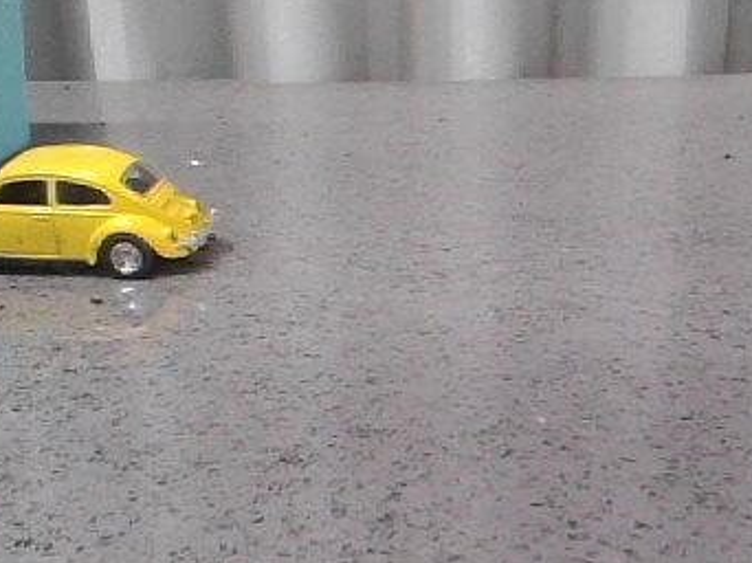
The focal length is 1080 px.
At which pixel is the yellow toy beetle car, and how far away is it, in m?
(104, 205), 0.379 m
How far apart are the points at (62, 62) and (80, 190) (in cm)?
48.8
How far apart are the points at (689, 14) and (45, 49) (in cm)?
46.2
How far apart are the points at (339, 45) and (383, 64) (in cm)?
5.4
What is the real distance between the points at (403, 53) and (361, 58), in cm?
4.7
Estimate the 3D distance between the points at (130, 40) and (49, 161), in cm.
37.2
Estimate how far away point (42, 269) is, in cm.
38.6
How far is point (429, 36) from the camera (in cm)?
77.3
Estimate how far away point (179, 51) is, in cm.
74.9
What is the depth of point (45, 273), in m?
0.385
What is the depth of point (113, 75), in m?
0.725
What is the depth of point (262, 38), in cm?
73.7
